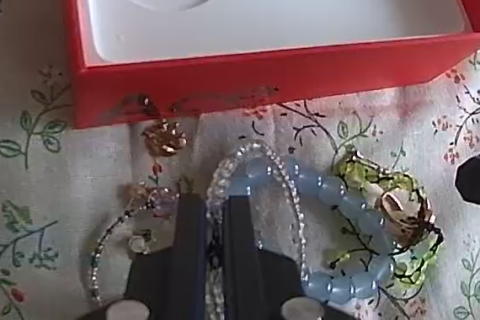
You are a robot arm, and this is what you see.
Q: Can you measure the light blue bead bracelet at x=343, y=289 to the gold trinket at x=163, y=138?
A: About 97 mm.
